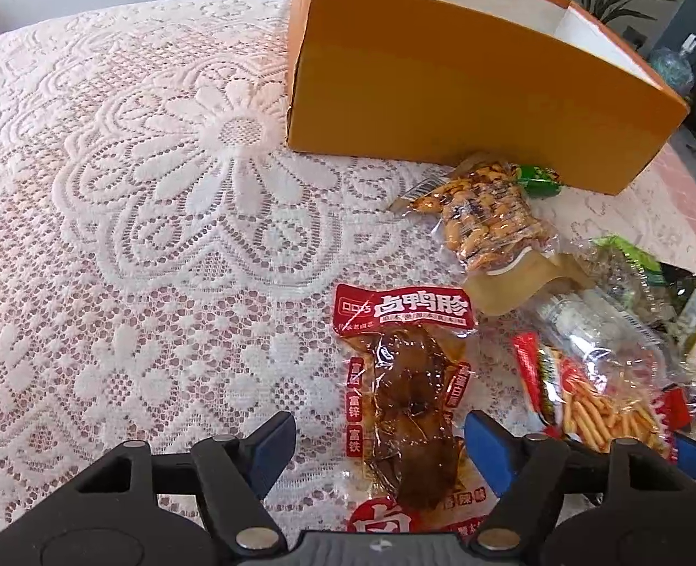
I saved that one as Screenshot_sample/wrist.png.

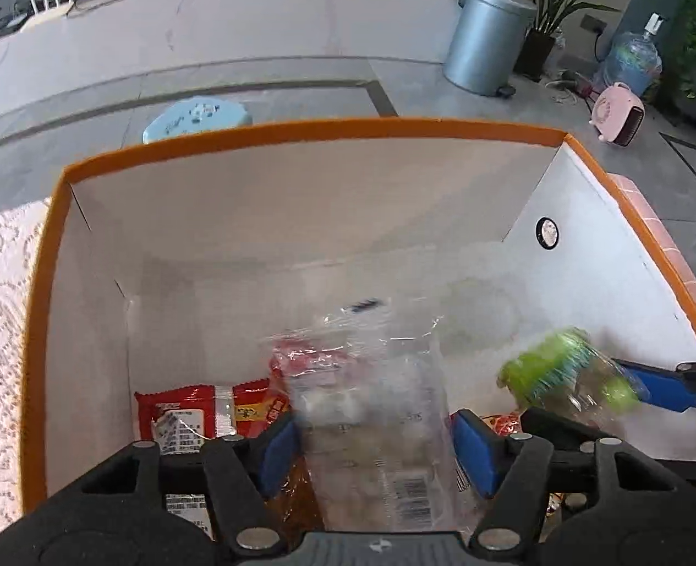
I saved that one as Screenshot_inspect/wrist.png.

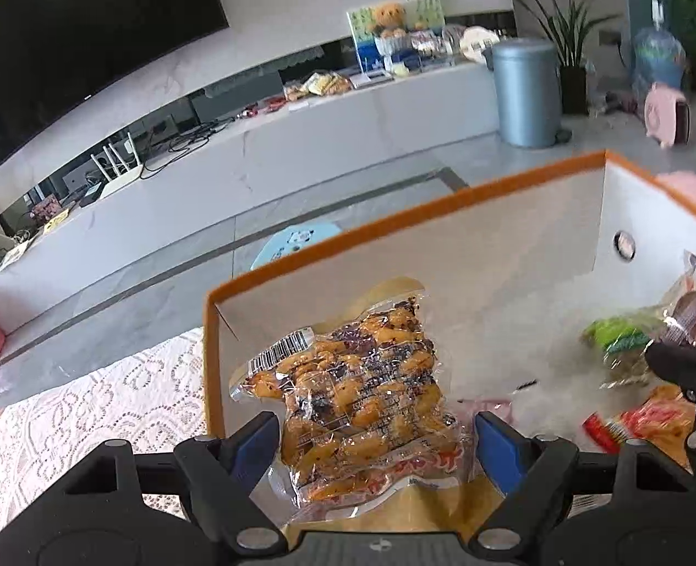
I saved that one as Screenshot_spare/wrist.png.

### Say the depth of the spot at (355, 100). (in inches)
54.0 in

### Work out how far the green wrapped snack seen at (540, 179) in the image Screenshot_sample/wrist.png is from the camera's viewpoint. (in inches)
10.2 in

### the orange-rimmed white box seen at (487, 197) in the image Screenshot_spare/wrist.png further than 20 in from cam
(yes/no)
no

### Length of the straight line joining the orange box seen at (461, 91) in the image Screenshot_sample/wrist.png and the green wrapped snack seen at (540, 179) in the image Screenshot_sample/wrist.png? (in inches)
3.5 in

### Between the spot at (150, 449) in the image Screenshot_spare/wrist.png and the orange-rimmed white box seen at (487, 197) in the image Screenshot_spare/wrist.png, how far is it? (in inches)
12.8 in

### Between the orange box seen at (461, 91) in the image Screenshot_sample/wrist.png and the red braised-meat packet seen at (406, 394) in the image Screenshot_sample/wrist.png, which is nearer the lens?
the red braised-meat packet

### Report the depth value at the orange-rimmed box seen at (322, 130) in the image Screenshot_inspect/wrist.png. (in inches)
7.7 in

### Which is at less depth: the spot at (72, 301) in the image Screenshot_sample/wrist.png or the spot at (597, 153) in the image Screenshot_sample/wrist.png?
the spot at (72, 301) in the image Screenshot_sample/wrist.png

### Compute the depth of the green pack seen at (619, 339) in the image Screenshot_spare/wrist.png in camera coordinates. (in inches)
8.2 in

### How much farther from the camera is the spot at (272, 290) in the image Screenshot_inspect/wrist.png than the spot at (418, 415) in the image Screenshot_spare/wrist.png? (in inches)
5.2 in

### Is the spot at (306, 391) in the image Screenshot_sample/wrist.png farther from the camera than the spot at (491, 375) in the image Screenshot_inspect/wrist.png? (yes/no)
no

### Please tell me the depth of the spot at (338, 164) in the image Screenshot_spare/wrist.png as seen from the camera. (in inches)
59.6 in

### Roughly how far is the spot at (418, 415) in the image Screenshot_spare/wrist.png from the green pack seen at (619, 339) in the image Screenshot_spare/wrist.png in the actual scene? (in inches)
6.4 in

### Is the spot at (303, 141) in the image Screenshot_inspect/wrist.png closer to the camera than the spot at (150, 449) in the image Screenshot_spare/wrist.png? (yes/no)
yes

